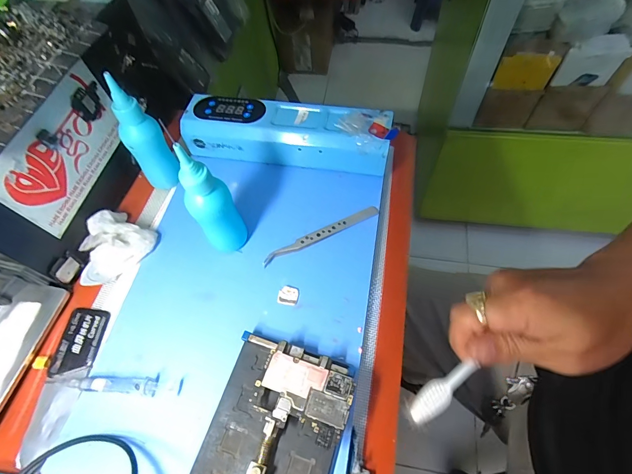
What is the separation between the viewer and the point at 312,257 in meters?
0.31

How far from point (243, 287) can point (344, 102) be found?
1.88m

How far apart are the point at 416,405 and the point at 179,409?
6.83 inches

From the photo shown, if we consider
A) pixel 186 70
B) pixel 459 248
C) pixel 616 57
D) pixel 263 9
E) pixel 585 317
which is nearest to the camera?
pixel 585 317

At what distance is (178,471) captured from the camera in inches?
9.52

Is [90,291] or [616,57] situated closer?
[90,291]

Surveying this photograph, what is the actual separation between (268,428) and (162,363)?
4.15 inches

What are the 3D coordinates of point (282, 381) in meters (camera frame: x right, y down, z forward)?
(-0.024, 0.103, 0.247)

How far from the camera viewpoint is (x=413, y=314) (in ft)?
1.75

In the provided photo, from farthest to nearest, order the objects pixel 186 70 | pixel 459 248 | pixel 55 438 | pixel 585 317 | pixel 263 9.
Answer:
pixel 263 9, pixel 459 248, pixel 186 70, pixel 55 438, pixel 585 317

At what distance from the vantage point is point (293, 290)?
11.80 inches

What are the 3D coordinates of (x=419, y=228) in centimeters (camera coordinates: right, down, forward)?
(36.4, -2.9, 121.6)

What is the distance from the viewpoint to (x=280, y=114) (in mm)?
344

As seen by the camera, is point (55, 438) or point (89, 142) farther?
point (89, 142)

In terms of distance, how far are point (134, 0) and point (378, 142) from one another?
0.41 m

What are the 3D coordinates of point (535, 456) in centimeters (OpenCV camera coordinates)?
(25.3, 25.3, 39.9)

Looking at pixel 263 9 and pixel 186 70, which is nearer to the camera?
pixel 186 70

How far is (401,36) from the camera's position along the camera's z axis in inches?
73.06

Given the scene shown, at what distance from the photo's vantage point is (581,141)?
2.742 feet

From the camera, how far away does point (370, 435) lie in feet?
0.84

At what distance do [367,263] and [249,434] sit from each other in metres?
0.16

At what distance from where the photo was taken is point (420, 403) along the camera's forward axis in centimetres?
21.7

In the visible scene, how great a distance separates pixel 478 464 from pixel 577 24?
1023 mm
